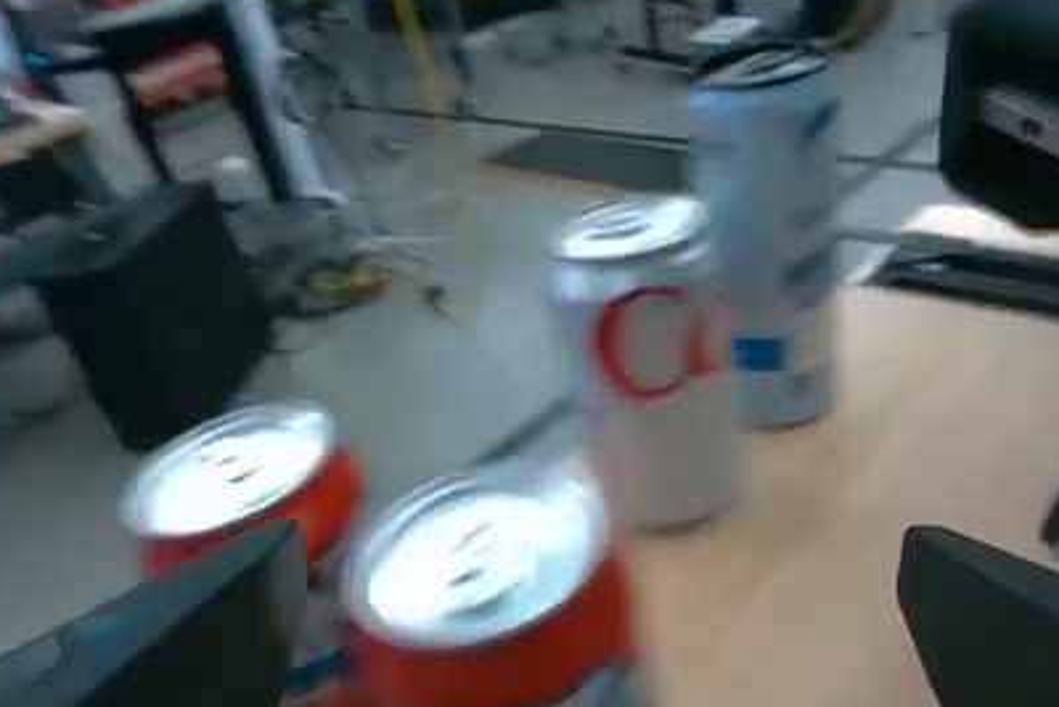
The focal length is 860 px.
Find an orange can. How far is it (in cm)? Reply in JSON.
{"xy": [485, 589], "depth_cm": 17.6}
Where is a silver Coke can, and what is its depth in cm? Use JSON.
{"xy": [639, 300], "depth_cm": 29.2}
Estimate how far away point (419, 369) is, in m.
2.469
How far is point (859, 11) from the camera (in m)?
3.934
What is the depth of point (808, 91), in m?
0.309
